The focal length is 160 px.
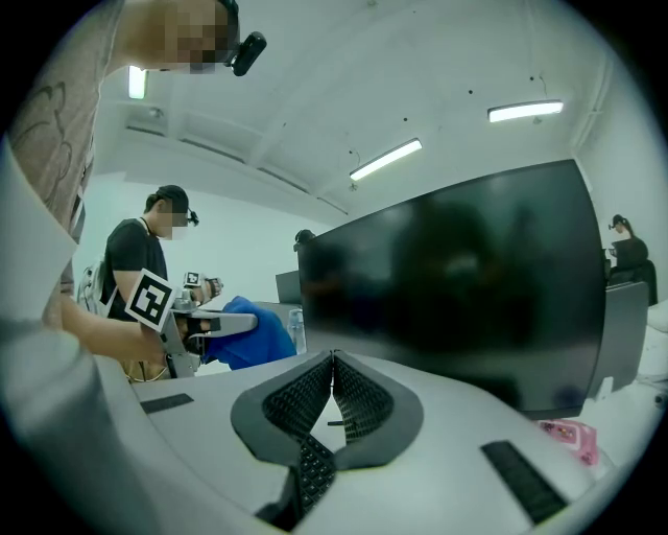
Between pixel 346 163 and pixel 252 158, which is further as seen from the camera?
pixel 346 163

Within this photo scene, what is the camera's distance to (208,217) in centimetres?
171.8

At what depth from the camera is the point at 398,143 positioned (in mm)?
2137

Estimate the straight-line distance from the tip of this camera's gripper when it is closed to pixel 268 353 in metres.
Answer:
0.183

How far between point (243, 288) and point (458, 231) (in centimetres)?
228.0

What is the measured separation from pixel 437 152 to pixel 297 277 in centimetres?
315.6

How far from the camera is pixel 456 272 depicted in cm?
18.4

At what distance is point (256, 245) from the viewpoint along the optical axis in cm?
217.0

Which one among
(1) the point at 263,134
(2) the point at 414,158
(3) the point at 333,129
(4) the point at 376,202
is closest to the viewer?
(1) the point at 263,134

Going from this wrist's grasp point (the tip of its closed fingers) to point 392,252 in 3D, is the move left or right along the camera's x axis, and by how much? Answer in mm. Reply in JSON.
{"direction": "right", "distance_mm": 104}

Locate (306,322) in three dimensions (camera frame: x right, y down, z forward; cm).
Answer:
(-8.0, 14.8, 42.9)

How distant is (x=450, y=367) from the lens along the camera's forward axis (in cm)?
18.1

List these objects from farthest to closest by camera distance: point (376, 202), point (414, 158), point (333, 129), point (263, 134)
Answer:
1. point (376, 202)
2. point (414, 158)
3. point (333, 129)
4. point (263, 134)

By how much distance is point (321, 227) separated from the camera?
3288 millimetres

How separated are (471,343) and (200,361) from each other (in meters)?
0.397

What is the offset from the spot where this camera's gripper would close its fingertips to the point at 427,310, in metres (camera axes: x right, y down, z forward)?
(0.146, 0.008, 0.106)

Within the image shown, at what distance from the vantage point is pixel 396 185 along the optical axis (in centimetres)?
313.0

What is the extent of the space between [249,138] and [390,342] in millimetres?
3168

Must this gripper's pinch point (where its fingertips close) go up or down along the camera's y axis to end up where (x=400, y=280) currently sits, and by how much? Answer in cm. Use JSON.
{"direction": "up", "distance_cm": 3.6}

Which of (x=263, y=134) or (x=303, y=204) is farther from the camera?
(x=303, y=204)

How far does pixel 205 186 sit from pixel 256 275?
4.983ft

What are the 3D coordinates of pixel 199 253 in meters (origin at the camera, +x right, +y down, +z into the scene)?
(-1.663, -0.204, 1.594)

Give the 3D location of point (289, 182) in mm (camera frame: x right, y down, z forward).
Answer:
(-916, -1782, 2903)

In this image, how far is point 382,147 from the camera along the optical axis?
7.436 ft

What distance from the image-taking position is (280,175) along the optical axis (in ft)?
8.933

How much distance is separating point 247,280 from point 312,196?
2306 mm

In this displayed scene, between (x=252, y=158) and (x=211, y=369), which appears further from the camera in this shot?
(x=252, y=158)
